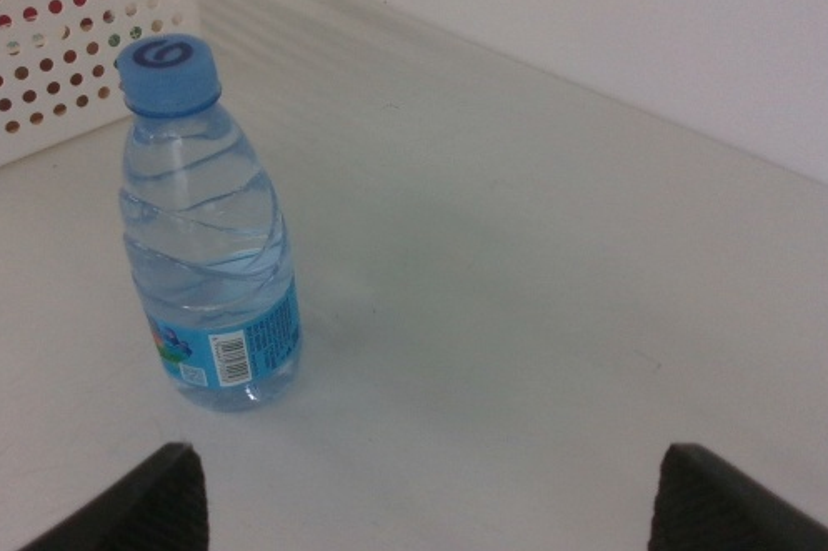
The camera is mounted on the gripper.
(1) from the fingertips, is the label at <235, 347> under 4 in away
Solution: no
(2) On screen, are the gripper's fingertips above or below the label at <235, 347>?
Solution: below
